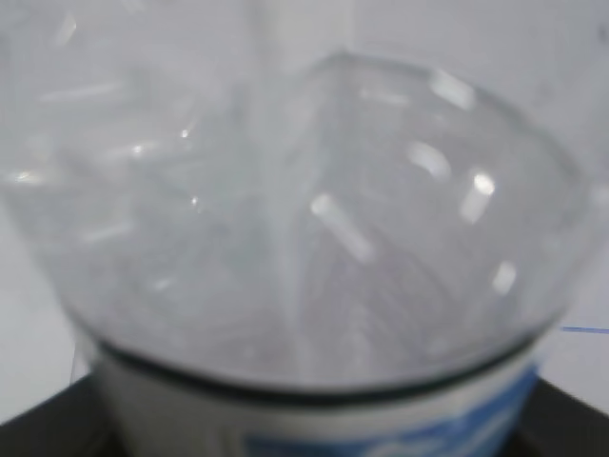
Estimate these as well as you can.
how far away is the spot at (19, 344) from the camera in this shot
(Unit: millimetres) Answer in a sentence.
The camera is separated from the spot at (19, 344) by 406 mm.
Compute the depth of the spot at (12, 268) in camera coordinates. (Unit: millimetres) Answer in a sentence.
Relative to the camera, the spot at (12, 268) sits at a depth of 415 mm.
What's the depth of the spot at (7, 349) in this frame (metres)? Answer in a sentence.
The spot at (7, 349) has a depth from the camera of 0.401 m.
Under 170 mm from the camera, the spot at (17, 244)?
no
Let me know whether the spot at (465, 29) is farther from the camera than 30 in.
no
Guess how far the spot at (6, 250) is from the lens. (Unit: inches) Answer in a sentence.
The estimated depth of the spot at (6, 250) from the camera is 16.1 in.
